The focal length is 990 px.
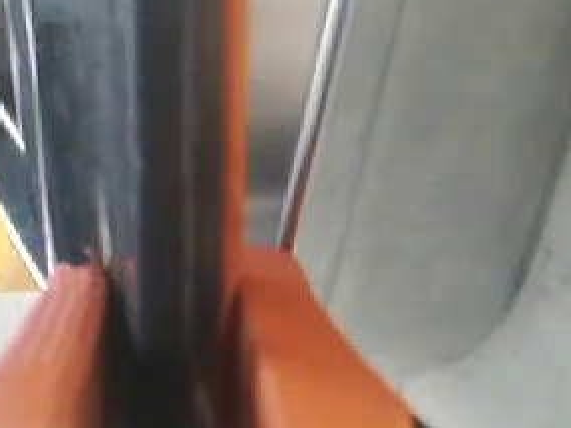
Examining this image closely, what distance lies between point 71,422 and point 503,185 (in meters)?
0.11

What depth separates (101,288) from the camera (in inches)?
4.18

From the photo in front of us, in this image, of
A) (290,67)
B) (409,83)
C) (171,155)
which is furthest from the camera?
(290,67)

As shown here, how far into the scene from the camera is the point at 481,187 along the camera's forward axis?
171 mm

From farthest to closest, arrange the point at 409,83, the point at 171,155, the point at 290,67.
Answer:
1. the point at 290,67
2. the point at 409,83
3. the point at 171,155

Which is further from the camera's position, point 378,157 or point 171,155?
point 378,157

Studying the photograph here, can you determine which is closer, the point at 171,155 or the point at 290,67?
the point at 171,155

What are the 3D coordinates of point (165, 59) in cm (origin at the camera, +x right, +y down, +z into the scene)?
(-1.1, -1.4, 8.8)

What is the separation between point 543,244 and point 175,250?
0.338ft

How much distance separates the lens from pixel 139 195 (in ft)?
0.31

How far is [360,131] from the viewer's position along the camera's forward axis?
142mm

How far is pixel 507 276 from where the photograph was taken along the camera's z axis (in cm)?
19.0

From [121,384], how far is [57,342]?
11mm

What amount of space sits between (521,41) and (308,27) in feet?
0.22

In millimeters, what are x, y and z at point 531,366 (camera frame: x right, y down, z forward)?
(43, 26, 188)

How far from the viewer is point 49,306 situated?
0.10 meters

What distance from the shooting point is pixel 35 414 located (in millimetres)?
84

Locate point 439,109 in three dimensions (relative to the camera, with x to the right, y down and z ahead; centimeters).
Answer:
(2.3, -1.6, 15.3)

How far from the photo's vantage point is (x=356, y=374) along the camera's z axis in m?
0.09

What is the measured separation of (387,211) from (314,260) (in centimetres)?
1.5

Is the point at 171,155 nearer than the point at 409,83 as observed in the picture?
Yes

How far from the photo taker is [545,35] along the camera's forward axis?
164 millimetres

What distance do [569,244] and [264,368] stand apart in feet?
0.32
